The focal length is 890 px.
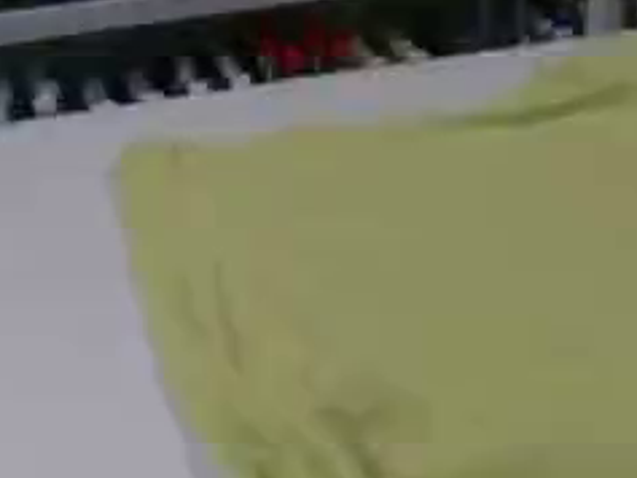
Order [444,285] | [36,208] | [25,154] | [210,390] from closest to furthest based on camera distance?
[210,390], [444,285], [36,208], [25,154]

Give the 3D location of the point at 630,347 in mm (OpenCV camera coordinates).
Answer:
(117, 41, 328)

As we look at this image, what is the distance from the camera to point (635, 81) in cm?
58.9

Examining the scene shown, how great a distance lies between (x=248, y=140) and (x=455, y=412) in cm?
28.3

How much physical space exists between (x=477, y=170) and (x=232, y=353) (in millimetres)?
204

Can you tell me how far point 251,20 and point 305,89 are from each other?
912mm

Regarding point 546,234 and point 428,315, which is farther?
point 546,234

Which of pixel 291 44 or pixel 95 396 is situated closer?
pixel 95 396

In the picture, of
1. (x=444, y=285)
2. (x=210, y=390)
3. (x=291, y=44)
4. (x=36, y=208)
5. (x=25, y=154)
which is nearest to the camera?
(x=210, y=390)

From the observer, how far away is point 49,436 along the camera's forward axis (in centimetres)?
32.2

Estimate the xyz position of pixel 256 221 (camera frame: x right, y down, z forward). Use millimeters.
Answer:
(-31, -8, 451)

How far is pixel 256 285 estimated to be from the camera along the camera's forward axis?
39.4 cm

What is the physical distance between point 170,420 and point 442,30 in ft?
4.117

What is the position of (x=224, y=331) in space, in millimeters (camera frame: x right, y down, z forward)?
(-38, 38, 363)

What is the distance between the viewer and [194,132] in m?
0.603

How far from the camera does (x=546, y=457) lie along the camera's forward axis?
27.3cm

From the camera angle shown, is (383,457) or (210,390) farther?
(210,390)

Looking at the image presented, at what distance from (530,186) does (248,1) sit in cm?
95.1

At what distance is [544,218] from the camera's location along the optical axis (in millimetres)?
434

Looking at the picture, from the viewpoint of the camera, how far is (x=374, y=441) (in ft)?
0.953

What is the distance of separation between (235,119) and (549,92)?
20.8cm

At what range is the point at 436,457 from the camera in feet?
0.903

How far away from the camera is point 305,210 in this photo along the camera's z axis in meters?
0.461
